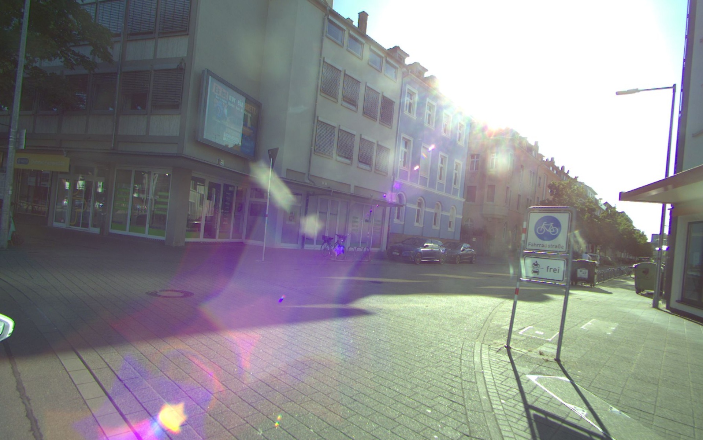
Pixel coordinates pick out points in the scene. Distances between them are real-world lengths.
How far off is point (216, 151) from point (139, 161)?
10.2ft

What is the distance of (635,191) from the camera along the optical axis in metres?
10.8

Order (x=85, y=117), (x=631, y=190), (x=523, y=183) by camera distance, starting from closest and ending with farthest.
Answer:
(x=631, y=190) → (x=85, y=117) → (x=523, y=183)

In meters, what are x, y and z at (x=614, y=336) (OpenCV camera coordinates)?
(5.09, 2.00, 7.05)

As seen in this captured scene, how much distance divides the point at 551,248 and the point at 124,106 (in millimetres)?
17166

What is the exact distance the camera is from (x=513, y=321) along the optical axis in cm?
775

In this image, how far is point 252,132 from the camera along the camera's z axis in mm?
17518

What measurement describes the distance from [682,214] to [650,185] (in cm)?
192

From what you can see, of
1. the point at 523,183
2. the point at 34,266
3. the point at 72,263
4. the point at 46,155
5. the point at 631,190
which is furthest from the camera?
the point at 523,183

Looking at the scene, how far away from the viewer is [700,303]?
1018cm

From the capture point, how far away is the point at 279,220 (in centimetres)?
1790

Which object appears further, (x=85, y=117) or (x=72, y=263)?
(x=85, y=117)

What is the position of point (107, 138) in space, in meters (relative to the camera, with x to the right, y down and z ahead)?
(-10.60, -3.78, 15.60)

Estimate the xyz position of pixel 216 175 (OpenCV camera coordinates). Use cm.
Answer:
(-599, -229, 1582)

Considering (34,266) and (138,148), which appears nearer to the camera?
(34,266)

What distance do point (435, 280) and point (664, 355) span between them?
885cm

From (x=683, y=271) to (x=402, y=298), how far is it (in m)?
8.97

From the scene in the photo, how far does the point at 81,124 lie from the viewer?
16.2 metres

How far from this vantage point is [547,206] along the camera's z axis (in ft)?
133

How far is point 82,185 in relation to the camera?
17.5 m

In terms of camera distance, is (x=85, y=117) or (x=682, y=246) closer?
(x=682, y=246)

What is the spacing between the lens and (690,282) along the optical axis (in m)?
11.0

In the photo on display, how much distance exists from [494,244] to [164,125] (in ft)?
114
